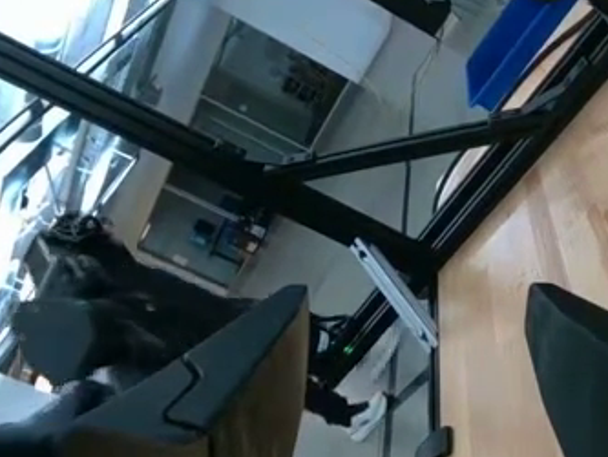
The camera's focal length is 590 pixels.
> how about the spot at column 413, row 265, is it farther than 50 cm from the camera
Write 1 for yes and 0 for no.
1
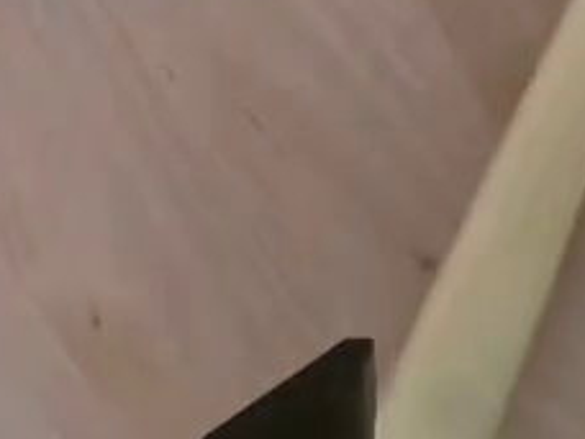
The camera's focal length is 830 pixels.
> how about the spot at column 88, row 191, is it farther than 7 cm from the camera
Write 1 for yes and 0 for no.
1
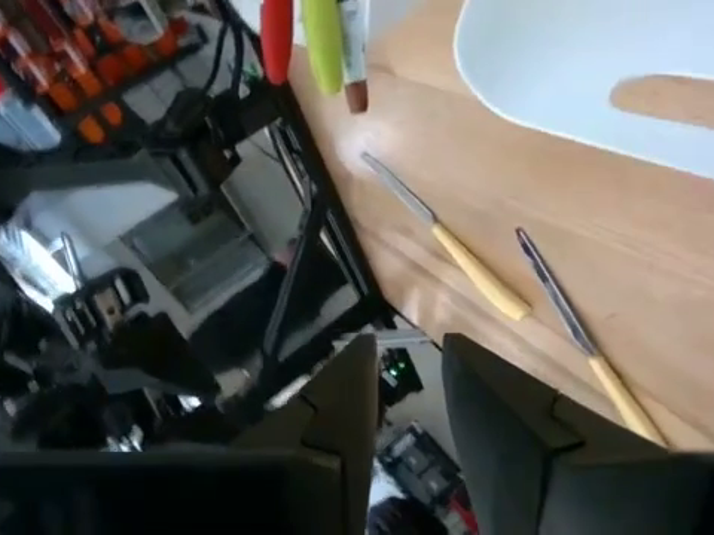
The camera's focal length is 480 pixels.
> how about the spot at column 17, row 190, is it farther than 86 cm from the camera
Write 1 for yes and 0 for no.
0
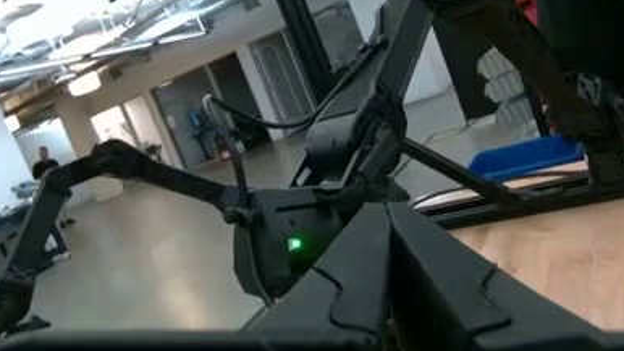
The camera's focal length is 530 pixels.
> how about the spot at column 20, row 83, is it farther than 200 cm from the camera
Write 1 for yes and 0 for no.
1
